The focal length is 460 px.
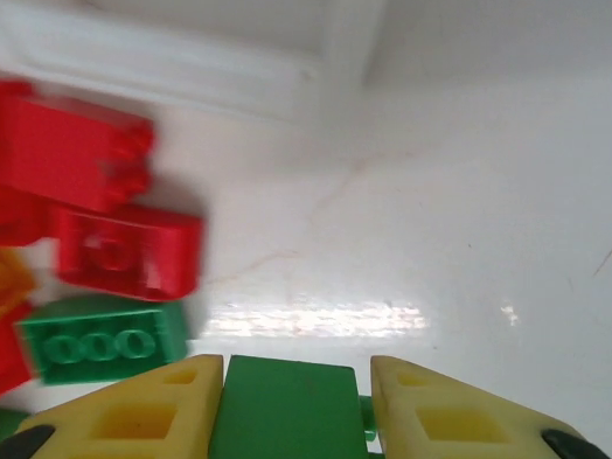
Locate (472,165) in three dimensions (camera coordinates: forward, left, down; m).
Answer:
(0.176, -0.063, -0.025)

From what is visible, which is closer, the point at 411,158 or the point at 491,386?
the point at 411,158

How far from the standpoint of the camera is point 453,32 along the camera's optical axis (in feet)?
0.53

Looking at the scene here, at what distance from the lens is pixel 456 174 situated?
178 mm

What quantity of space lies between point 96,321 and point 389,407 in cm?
15.5

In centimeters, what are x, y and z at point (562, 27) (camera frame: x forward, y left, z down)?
(16.0, -9.0, -7.1)

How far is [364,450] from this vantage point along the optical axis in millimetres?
78

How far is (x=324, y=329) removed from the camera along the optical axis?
0.663ft

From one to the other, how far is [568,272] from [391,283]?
0.227ft

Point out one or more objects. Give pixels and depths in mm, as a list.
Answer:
- green lego (291, 424): 81 mm
- tray (270, 62): 128 mm

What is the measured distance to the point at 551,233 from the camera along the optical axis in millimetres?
181

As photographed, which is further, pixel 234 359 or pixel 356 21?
pixel 356 21

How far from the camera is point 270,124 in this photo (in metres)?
0.18

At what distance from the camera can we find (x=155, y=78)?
13.8 cm

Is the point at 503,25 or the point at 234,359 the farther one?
the point at 503,25

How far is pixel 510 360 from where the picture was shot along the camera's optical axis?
0.653ft

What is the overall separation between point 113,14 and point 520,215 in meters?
0.17

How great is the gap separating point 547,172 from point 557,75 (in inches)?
1.39
